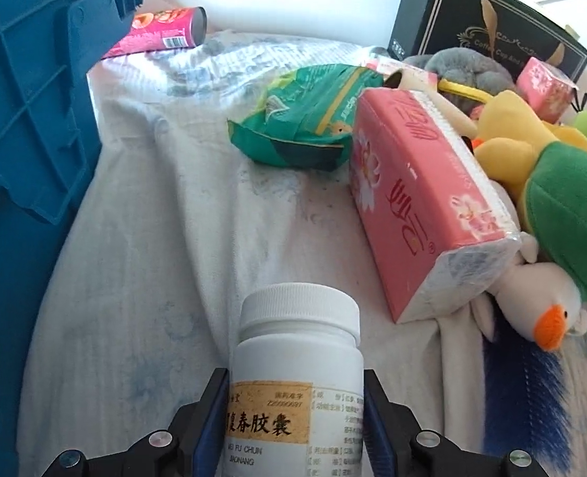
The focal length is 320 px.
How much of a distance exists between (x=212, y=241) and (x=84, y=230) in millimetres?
97

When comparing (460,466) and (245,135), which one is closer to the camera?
(460,466)

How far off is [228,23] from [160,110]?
308 millimetres

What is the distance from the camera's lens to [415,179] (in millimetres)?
136

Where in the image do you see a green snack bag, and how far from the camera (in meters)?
[301, 119], 0.221 meters

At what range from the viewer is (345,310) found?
0.098m

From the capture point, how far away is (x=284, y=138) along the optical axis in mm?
219

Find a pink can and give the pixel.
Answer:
(160, 31)

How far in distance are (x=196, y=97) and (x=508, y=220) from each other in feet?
0.996

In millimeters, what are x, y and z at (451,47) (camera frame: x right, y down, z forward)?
(205, -268, 340)

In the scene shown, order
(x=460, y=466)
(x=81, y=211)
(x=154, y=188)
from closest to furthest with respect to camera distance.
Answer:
(x=460, y=466) → (x=81, y=211) → (x=154, y=188)

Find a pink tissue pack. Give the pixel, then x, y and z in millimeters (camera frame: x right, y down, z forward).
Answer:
(416, 187), at (54, -24, 135)

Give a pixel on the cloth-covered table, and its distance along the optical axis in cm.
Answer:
(156, 228), 20.5 cm

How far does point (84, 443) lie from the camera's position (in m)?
0.120

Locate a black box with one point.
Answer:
(483, 21)

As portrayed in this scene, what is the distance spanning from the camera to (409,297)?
5.95 inches

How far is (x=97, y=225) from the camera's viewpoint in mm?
200

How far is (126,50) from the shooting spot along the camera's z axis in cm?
38.4

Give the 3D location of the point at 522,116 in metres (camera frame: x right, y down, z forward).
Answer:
(0.178, -0.107, 0.196)

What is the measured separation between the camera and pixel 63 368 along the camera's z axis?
0.142 metres

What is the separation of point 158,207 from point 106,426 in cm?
14.8

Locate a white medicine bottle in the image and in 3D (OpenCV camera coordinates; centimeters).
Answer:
(296, 406), at (0.1, 4.5, 7.8)

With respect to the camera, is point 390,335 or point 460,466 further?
point 390,335
